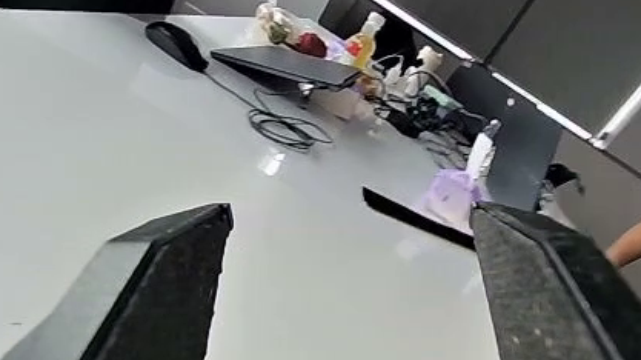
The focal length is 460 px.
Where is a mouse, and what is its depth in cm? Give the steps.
Location: (163, 34)
Endpoints: (149, 23), (208, 64)
Size in the image = sqrt((208 - 149)**2 + (64 - 23)**2) = 72 px
True size ~ 10.9 cm
Depth = focal length * true size / size in the image = 460 * 10.9 / 72 = 69.6 cm
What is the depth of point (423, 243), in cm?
63.0
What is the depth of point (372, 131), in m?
1.00
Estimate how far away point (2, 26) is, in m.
0.48
